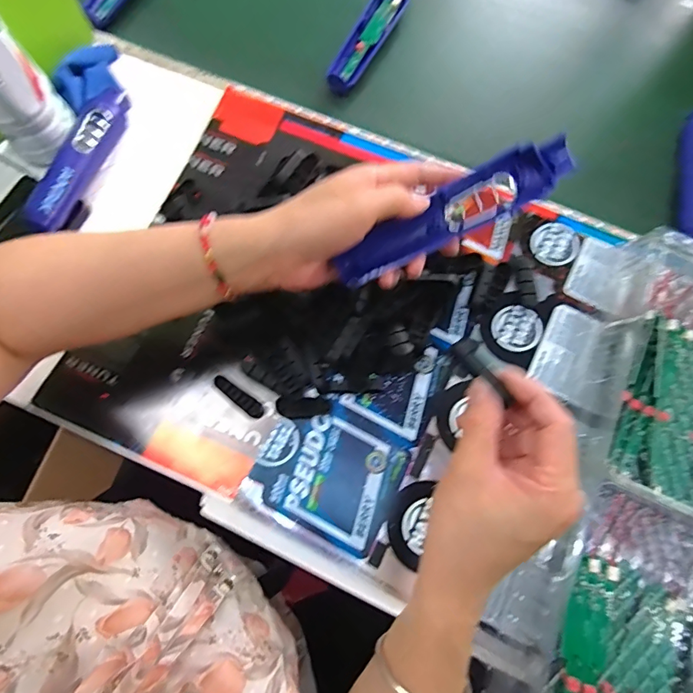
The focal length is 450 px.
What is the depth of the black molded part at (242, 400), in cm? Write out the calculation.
Edge pixels: (214, 377), (262, 416)
True size ~ 5.2 cm
Apparent size = sqrt((262 - 214)**2 + (416 - 377)**2) = 62 px
Depth = focal length * true size / apparent size = 450 * 5.2 / 62 = 37.7 cm
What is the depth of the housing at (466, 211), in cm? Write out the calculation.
Edge pixels: (338, 279), (568, 149)
True size ~ 18.5 cm
Apparent size = sqrt((568 - 338)**2 + (279 - 149)**2) = 264 px
Depth = focal length * true size / apparent size = 450 * 18.5 / 264 = 31.5 cm
